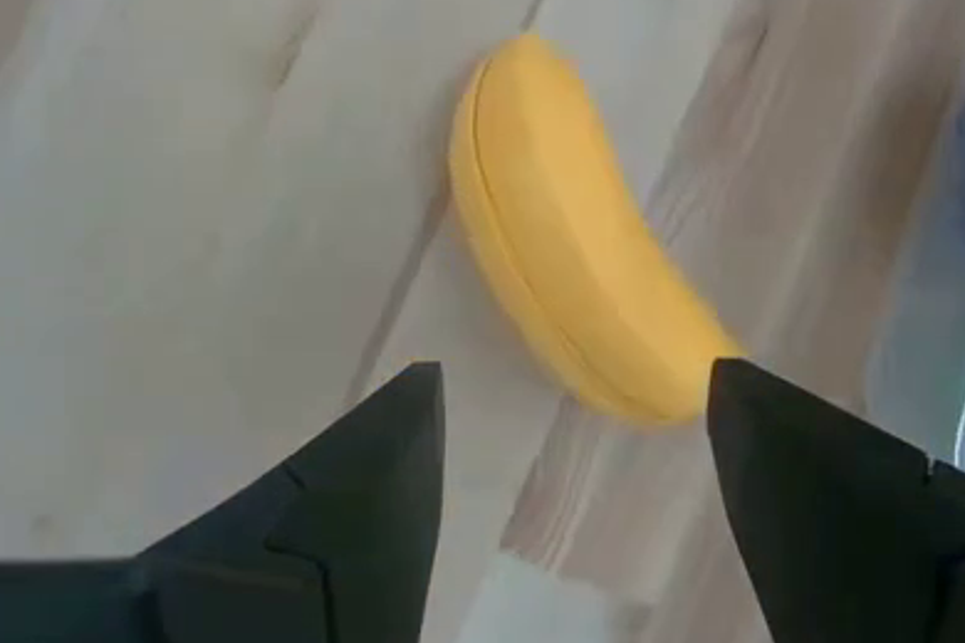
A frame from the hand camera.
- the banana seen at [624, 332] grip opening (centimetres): 3.5
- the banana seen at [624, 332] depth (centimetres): 16.3
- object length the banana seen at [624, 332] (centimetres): 8.2
